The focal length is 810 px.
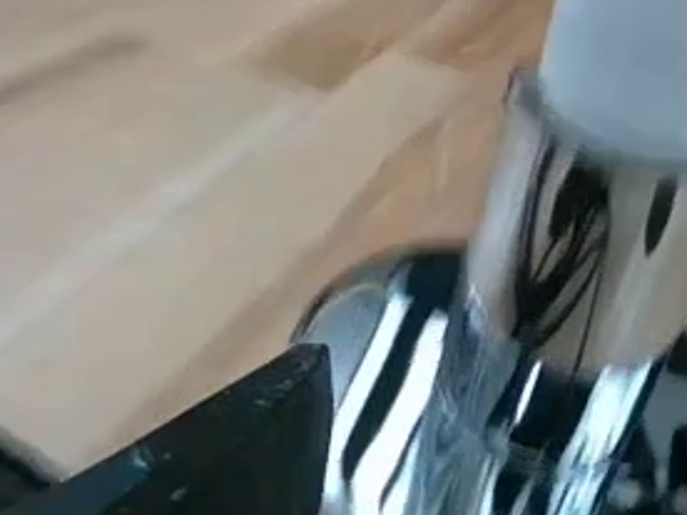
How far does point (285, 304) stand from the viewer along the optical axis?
0.633ft

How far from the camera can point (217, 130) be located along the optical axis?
26.0cm

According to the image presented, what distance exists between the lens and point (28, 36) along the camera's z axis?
302mm

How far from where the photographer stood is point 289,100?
286 mm

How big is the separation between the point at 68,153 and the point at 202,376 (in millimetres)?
99

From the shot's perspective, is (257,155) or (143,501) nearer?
(143,501)

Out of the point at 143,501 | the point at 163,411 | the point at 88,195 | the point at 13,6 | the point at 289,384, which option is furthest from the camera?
the point at 13,6

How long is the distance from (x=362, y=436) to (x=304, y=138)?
13.5cm

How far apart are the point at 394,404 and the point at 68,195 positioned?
111 millimetres

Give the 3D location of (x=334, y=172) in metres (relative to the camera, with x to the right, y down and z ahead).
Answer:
(-0.002, -0.026, 0.249)

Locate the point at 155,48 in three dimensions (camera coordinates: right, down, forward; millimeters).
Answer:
(-69, -78, 307)

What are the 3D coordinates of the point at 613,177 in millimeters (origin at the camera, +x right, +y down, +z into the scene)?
(41, -12, 118)

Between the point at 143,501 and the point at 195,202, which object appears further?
the point at 195,202

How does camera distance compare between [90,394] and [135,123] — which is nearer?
[90,394]

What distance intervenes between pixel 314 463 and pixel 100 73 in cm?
21.7

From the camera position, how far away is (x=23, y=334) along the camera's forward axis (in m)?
0.174

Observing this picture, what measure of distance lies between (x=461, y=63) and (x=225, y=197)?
154mm

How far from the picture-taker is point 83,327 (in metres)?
0.177

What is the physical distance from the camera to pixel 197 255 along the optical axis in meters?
0.204

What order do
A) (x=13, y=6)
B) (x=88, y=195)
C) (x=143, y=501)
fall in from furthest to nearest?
(x=13, y=6)
(x=88, y=195)
(x=143, y=501)

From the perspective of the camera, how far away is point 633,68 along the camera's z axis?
10.9 cm

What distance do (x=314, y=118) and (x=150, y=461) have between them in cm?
21.4

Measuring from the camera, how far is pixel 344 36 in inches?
13.60
